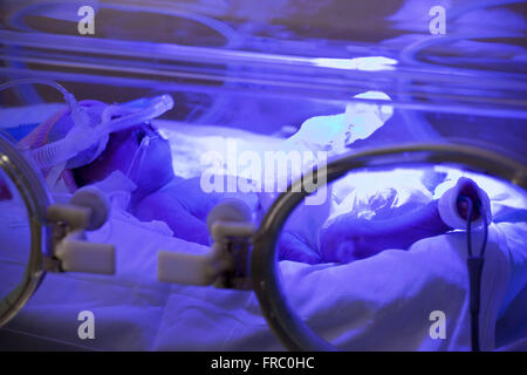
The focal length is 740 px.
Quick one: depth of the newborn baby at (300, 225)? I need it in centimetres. 63.0
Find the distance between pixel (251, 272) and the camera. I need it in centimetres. 49.1
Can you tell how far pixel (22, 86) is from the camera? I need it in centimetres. 68.0
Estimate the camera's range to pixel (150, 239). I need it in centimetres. 61.2
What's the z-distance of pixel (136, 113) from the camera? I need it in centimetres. 65.6
